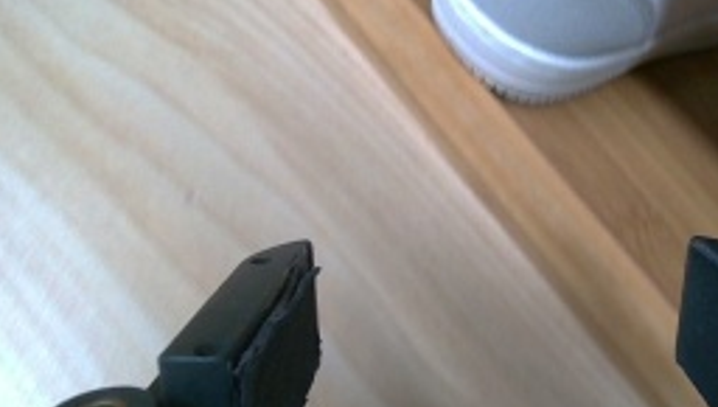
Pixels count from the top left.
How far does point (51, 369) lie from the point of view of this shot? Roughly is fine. 0.14 meters.
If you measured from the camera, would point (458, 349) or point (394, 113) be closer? Point (458, 349) is closer.
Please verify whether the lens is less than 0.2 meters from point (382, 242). yes
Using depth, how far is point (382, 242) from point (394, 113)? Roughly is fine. I'd say 0.04 meters.
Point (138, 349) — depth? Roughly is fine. Depth: 0.15 meters.
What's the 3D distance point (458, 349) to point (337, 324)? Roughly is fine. Roughly 0.03 meters in a straight line.
